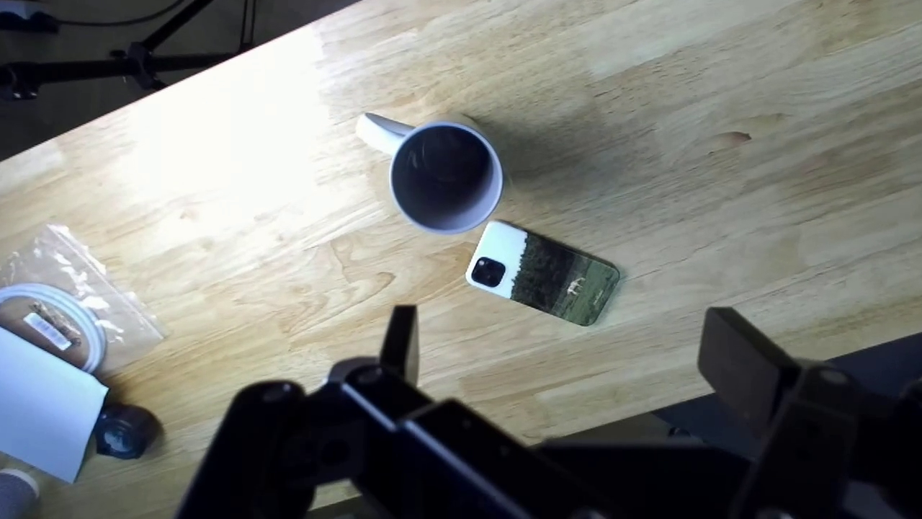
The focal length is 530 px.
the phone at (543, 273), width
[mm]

76 mm

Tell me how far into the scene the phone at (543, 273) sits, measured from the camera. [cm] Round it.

55 cm

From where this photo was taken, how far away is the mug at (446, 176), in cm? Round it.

51 cm

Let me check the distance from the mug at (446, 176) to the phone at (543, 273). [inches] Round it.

6 in

